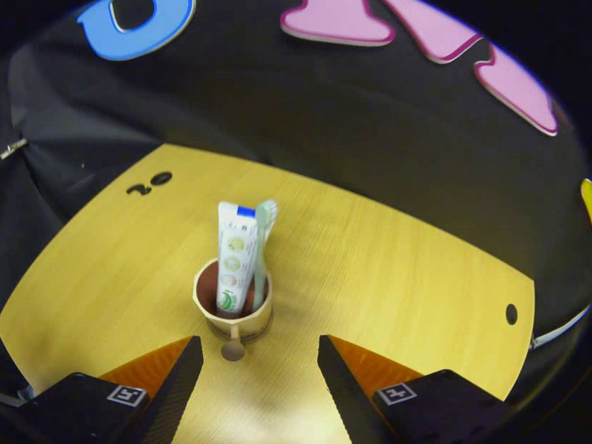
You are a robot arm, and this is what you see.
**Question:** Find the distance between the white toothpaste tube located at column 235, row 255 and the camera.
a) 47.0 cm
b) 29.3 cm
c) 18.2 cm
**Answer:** c

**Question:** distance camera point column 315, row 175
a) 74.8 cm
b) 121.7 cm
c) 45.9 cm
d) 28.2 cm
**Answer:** c

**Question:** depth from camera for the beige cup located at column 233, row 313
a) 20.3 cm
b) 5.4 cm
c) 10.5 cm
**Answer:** a

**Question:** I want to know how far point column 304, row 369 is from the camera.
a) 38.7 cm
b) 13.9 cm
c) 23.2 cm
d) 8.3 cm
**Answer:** c

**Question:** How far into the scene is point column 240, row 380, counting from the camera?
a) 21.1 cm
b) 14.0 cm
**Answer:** a

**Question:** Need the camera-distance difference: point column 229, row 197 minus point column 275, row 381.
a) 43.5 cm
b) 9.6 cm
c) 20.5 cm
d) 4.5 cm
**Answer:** c

